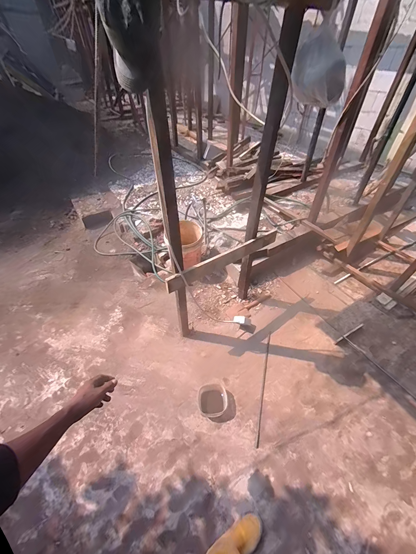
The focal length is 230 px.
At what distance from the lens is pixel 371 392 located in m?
1.334

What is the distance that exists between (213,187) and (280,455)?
2379mm

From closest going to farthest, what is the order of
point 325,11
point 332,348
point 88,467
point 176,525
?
point 325,11 → point 176,525 → point 88,467 → point 332,348

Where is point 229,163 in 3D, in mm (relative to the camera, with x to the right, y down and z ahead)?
(242, -1289, 2648)

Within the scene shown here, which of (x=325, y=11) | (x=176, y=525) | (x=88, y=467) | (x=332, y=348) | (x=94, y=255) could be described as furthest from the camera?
(x=94, y=255)

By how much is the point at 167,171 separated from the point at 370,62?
4.618 feet

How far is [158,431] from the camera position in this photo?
1.207m

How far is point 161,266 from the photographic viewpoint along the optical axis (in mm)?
2050

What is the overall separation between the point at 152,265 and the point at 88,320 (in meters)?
0.673

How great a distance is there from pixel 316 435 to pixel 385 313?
1023 mm

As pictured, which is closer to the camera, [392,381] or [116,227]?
[392,381]

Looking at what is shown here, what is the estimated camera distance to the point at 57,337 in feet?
5.058

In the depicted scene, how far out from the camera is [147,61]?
2.080 feet

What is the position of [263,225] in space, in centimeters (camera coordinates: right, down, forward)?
(51.4, -48.4, 218.4)

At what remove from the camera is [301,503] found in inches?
40.03

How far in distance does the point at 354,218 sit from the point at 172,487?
2.295m

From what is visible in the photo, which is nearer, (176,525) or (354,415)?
(176,525)

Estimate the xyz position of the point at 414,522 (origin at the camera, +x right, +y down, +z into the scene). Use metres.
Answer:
(0.857, 1.019, 0.972)

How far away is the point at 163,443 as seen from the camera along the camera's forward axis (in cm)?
117.5

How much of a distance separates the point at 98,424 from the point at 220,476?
661mm

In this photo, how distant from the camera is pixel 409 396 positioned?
4.307 feet

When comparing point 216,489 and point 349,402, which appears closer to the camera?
point 216,489

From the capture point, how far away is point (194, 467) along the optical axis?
1112mm
